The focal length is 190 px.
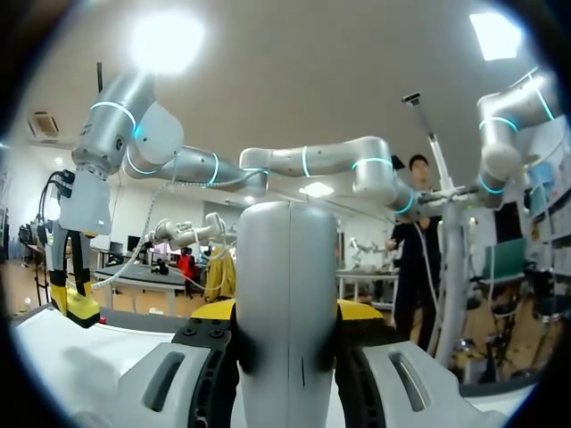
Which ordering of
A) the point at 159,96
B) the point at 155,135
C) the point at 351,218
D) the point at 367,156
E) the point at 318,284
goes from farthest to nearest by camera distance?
the point at 351,218
the point at 159,96
the point at 367,156
the point at 155,135
the point at 318,284

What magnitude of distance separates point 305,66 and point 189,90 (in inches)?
50.94

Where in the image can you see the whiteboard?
(53, 366)

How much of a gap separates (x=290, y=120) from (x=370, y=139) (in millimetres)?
2059

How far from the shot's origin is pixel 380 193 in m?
0.478

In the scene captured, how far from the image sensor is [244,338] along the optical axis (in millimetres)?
73

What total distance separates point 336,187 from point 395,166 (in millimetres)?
1511

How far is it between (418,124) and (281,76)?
76.79 inches

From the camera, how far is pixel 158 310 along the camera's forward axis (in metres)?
2.038

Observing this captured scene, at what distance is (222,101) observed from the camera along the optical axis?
1.801 meters

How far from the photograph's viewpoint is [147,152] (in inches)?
9.51

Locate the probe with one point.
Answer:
(285,268)

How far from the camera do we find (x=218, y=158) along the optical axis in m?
0.467

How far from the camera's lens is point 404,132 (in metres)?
2.174

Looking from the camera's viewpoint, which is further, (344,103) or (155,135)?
(344,103)

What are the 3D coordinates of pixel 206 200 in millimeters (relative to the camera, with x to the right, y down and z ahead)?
(-2214, -545, 4663)

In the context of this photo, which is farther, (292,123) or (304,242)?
(292,123)

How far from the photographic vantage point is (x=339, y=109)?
77.29 inches

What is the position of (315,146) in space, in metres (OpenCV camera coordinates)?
(0.077, -0.225, 0.540)
